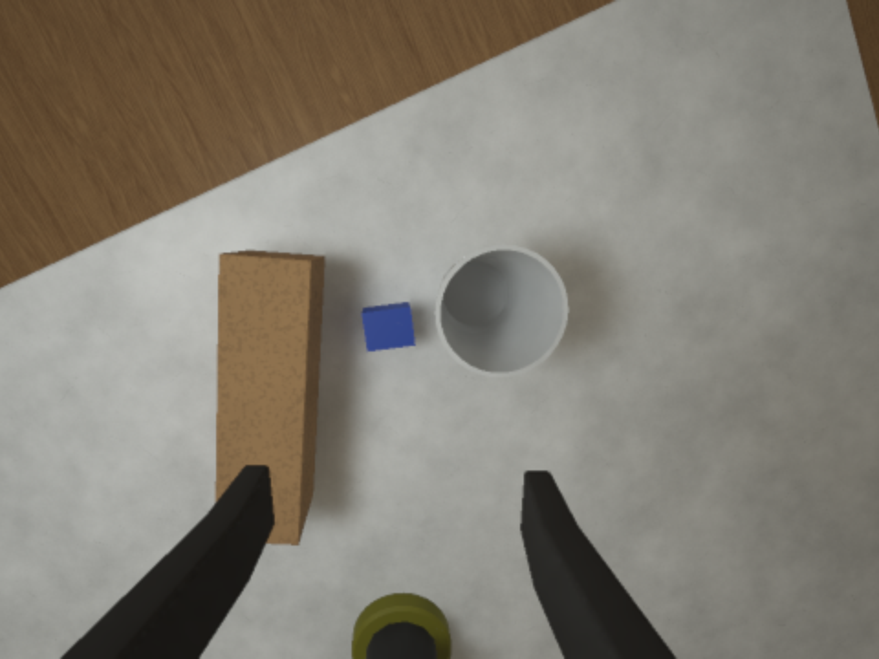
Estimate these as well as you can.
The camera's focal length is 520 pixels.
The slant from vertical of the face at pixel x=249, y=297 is 90 degrees.
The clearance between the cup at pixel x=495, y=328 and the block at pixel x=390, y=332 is 2.1 cm.
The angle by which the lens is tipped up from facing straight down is 12 degrees.
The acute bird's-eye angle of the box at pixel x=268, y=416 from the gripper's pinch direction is 86 degrees.
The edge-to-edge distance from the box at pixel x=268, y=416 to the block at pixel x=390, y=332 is 3.3 cm.
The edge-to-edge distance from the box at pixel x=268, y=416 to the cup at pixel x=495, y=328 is 8.4 cm.
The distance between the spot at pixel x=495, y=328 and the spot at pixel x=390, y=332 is 8.2 cm.
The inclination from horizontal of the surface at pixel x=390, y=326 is 0 degrees.
